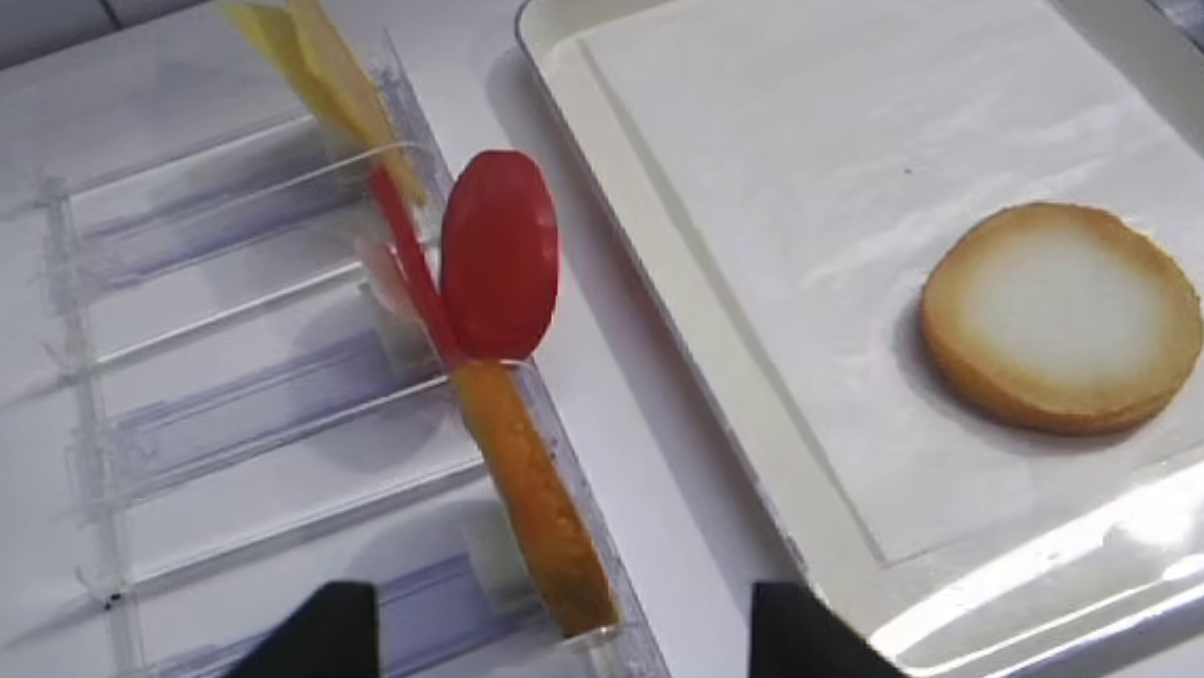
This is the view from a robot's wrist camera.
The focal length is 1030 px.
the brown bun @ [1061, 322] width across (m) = 0.09
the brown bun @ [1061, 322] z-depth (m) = 0.38
